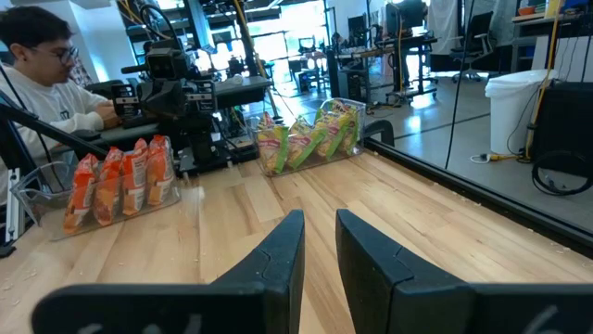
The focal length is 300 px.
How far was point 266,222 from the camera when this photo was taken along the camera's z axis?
47.4cm

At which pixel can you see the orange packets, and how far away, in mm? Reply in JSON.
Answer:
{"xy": [116, 181], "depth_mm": 540}

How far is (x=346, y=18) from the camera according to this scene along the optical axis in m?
4.440

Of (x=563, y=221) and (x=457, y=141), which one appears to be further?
(x=457, y=141)

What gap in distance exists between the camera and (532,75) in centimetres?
235.3

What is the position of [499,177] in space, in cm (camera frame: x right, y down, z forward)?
(155.5, 6.1, 223.7)

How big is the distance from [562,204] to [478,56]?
3471mm

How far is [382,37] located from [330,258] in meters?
4.414

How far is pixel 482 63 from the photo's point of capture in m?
4.554

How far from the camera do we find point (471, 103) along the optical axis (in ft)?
14.027

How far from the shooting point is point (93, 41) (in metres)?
4.330

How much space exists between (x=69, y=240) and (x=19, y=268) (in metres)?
0.072

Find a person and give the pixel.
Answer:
(37,65)

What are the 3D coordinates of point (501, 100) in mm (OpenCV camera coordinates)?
(1719, -568, 2450)

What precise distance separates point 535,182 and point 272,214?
2.324 meters

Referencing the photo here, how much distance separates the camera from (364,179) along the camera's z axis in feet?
1.836

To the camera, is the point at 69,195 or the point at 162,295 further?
the point at 69,195

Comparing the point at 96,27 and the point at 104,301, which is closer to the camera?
the point at 104,301

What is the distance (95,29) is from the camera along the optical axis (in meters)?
4.291
